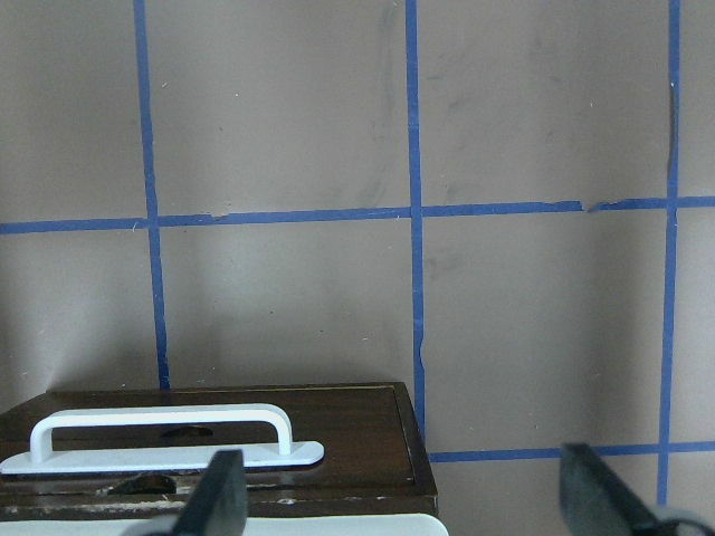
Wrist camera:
[INFO] the white bar handle offset from gripper (L/R): 7cm left
[INFO] remaining stroke from the gripper tips to the white bar handle: 18cm
